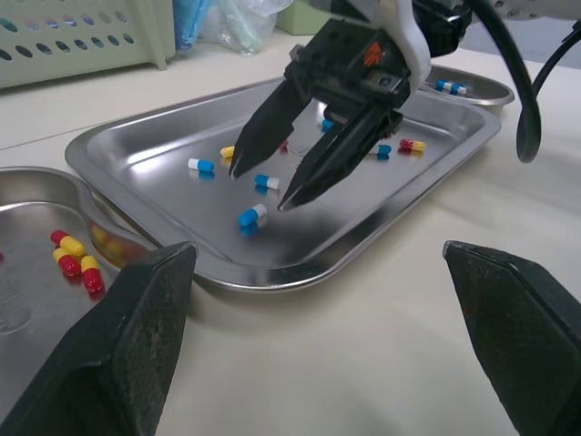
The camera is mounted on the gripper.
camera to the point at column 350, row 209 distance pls 22.5 cm.
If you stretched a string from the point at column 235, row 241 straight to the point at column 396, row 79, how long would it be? 11.7 cm.
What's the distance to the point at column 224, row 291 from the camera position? 16.8 cm.
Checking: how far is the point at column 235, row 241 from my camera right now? 19.6 cm.
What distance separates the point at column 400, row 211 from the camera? 18.9 cm.
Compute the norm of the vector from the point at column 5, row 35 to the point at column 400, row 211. 40.8 cm.
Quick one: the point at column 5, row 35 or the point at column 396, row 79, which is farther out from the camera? The point at column 5, row 35.
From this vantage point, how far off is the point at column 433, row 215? 22.4 cm.
